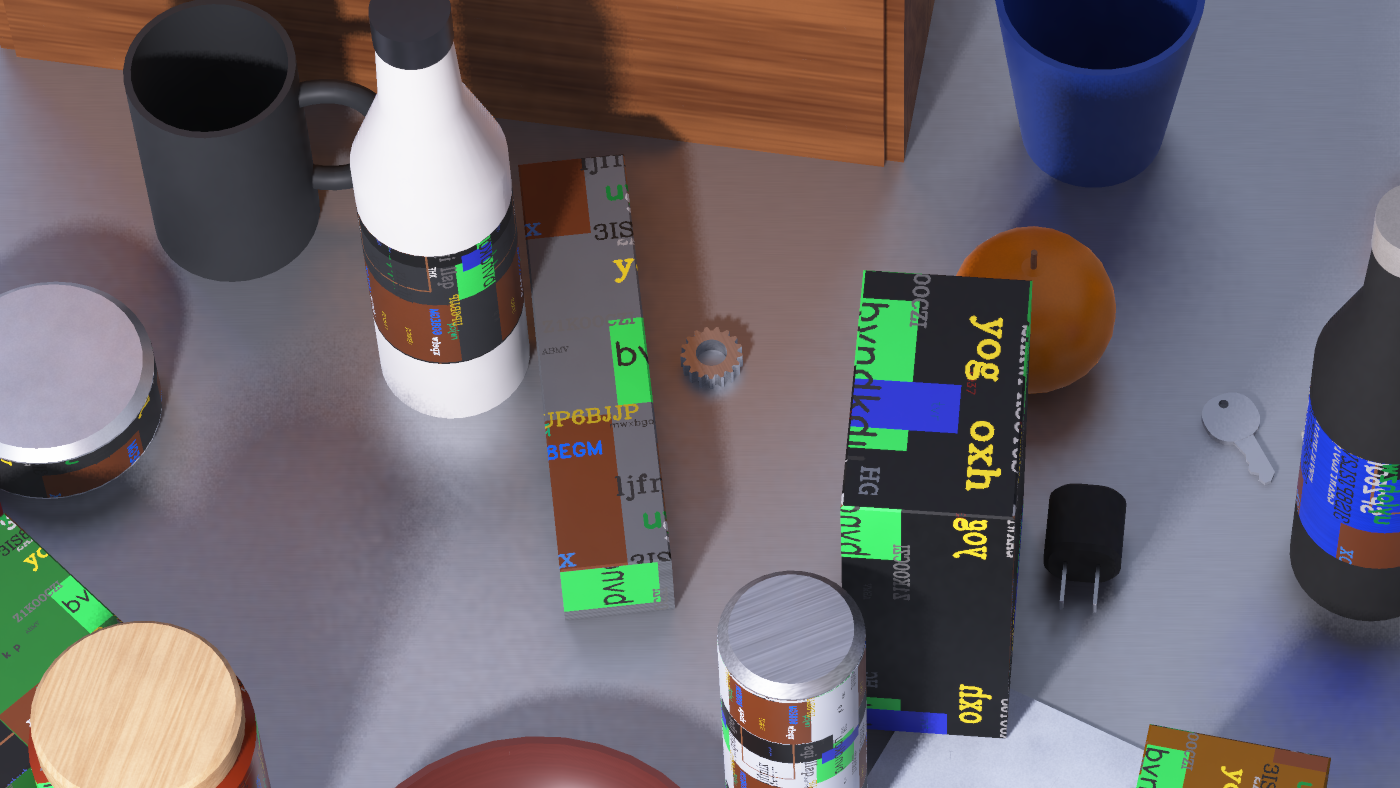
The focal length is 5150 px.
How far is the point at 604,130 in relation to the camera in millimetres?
2118

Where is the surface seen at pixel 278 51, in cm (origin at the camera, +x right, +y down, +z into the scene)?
(-16.7, -13.6, 204.0)

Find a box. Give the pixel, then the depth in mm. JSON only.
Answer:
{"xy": [937, 496], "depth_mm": 1827}

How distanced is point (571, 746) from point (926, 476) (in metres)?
0.190

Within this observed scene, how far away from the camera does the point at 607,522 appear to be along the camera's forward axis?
1.973 meters

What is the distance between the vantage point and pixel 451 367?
201.5cm

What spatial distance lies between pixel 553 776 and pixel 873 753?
0.406ft

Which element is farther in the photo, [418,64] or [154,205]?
[154,205]

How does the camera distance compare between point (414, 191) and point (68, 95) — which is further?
point (68, 95)

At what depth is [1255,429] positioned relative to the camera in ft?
6.653

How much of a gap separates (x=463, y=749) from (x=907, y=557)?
195mm

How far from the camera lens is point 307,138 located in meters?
2.058

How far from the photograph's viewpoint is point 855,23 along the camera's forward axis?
2025 mm

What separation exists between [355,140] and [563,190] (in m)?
0.137

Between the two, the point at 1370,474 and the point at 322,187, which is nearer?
the point at 1370,474

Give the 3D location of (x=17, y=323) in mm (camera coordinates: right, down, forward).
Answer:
(-270, -28, 2035)

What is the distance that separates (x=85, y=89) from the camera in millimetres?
2139

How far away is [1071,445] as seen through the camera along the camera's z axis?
2030 mm

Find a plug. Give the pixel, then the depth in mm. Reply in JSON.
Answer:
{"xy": [1084, 535], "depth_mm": 1975}
